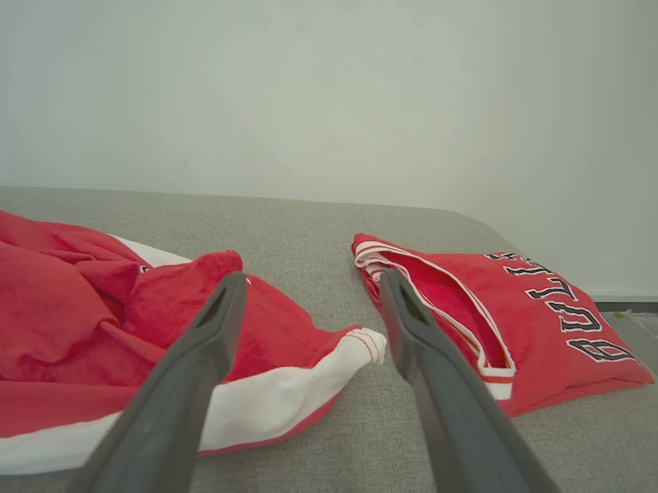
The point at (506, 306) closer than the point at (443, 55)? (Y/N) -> Y
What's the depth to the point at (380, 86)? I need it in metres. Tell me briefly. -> 0.596 m from the camera.
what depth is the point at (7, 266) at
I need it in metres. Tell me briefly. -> Close to 0.191 m.
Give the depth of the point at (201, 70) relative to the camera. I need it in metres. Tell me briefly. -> 0.551 m.
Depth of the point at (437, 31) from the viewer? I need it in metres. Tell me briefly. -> Looks like 0.570 m.
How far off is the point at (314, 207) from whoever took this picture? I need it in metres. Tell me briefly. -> It's about 0.460 m away.
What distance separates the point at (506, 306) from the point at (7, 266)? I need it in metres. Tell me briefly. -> Approximately 0.344 m.
